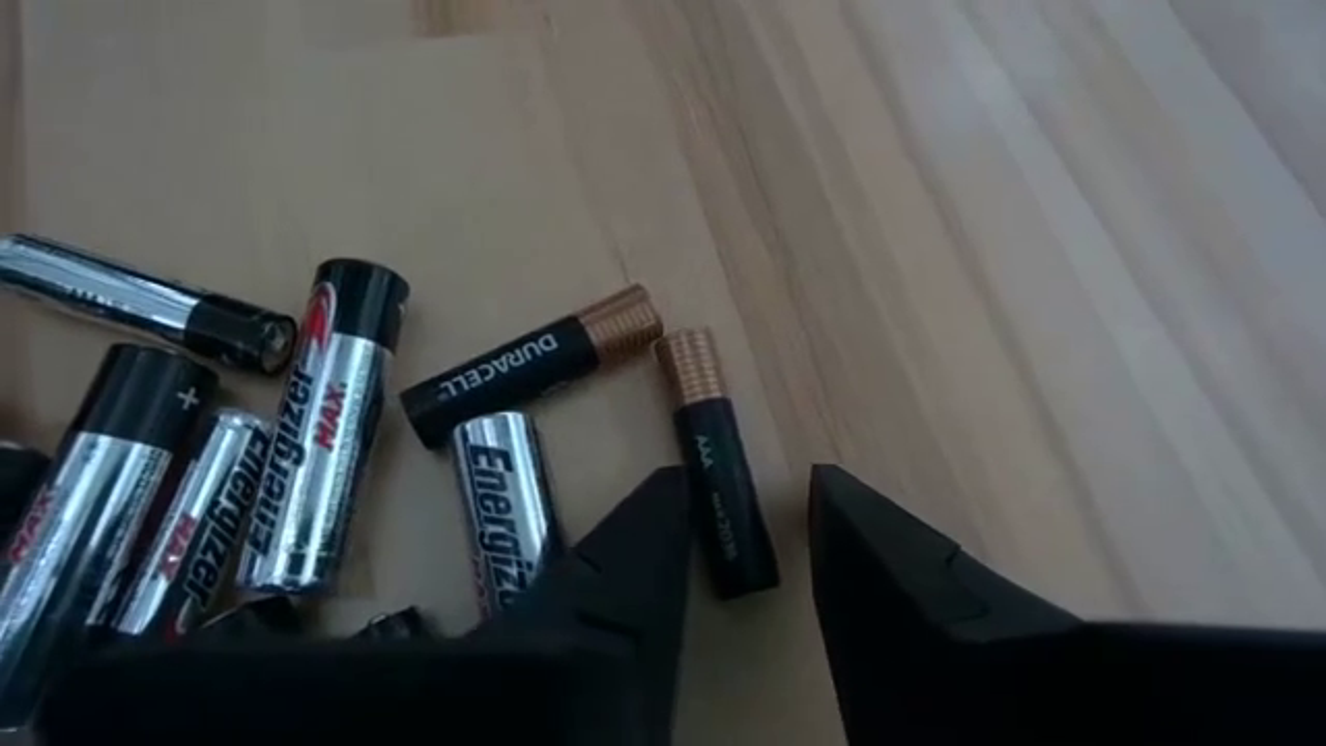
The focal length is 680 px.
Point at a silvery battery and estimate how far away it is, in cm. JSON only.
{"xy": [519, 546], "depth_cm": 9.2}
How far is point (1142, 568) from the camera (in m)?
0.12
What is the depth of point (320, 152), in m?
0.12
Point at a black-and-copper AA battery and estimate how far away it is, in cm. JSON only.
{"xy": [726, 508], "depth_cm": 10.2}
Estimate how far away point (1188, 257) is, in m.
0.14
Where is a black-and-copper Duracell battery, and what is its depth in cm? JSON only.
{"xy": [601, 334], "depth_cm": 10.9}
